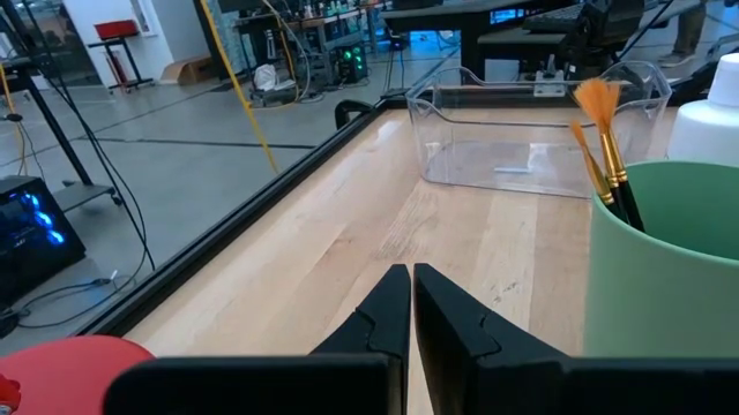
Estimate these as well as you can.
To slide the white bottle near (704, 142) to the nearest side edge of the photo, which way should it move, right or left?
Right.
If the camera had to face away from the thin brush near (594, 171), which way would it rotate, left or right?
Left.
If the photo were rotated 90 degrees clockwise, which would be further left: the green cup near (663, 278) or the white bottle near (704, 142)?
The green cup.
